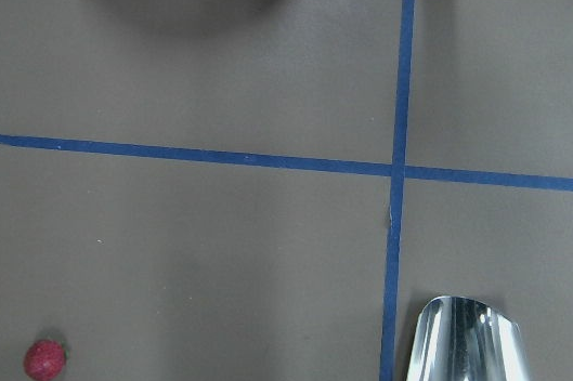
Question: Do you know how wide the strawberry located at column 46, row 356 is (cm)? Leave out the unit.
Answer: 3.0

